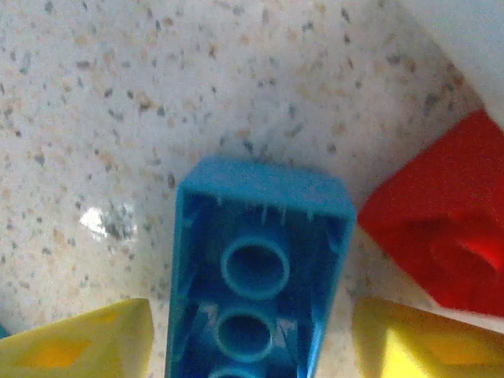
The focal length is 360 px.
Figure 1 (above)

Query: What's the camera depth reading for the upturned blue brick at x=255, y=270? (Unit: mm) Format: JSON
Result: {"value_mm": 77}
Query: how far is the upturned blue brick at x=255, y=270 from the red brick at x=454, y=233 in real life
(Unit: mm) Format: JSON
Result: {"value_mm": 39}
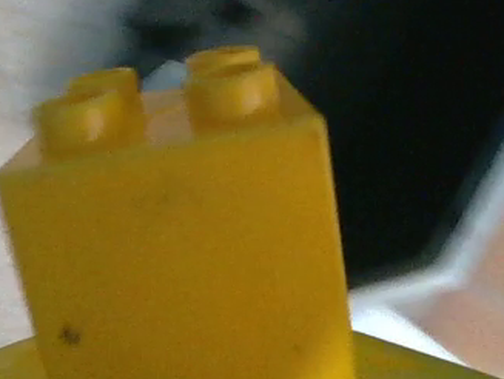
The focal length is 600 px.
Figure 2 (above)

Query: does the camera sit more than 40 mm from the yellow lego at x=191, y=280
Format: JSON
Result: {"value": true}
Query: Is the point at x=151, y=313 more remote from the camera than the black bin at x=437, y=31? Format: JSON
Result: {"value": false}
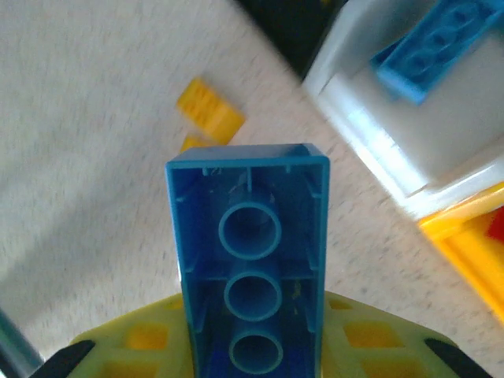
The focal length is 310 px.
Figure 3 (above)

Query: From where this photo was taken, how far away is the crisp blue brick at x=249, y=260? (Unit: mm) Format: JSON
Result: {"value_mm": 71}
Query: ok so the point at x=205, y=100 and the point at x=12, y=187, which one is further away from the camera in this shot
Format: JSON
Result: {"value": "point at x=12, y=187"}
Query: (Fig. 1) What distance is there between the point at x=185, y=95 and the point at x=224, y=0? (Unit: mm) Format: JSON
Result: {"value_mm": 22}
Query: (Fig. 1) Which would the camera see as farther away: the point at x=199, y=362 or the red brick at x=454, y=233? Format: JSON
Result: {"value": "point at x=199, y=362"}
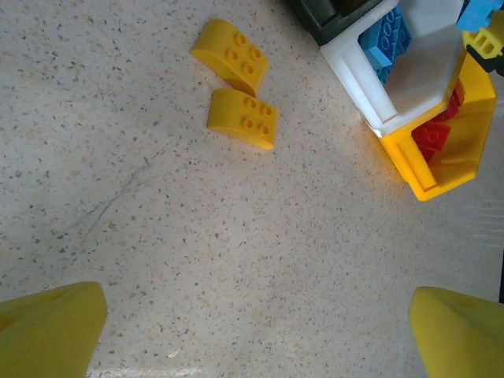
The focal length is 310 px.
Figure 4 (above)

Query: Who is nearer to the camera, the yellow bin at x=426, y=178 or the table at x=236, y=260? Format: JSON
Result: {"value": "table"}
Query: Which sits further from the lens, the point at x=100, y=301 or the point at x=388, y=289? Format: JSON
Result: {"value": "point at x=388, y=289"}
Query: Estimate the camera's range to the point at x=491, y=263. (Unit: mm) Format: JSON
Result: {"value_mm": 624}
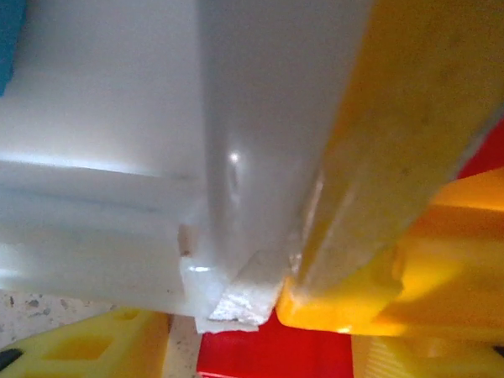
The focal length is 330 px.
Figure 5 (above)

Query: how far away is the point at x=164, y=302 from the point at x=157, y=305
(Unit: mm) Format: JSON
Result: {"value_mm": 2}
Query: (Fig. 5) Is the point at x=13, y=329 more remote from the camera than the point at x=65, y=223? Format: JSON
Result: {"value": true}
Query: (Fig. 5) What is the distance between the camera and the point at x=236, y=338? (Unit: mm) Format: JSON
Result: {"value_mm": 69}
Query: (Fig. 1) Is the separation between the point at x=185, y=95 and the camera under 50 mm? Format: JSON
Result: {"value": false}
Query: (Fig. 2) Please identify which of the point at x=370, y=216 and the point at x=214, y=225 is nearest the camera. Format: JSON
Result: {"value": "point at x=214, y=225"}
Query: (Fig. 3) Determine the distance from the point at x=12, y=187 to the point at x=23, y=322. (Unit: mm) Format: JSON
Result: {"value_mm": 159}
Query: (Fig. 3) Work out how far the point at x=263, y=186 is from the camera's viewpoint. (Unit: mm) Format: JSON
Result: {"value_mm": 72}
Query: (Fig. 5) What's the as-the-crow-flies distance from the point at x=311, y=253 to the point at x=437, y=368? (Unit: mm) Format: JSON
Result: {"value_mm": 31}
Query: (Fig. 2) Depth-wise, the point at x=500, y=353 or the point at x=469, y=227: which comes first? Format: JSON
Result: {"value": "point at x=469, y=227"}
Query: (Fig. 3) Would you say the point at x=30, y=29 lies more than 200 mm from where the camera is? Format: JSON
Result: {"value": true}
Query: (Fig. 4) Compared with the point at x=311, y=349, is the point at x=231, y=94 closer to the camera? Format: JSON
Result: {"value": true}
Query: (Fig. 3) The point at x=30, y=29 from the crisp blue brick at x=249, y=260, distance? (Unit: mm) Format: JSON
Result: {"value_mm": 442}
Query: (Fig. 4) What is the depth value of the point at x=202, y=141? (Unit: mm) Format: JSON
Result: {"value_mm": 238}
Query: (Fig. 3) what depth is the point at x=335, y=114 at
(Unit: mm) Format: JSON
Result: {"value_mm": 208}
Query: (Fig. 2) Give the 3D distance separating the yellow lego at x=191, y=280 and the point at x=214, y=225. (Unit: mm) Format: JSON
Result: {"value_mm": 6}
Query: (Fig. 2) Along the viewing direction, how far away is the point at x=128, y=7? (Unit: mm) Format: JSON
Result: {"value_mm": 212}
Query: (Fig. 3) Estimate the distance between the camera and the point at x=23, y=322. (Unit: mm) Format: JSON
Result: {"value_mm": 352}
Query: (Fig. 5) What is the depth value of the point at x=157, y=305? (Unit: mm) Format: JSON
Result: {"value_mm": 63}
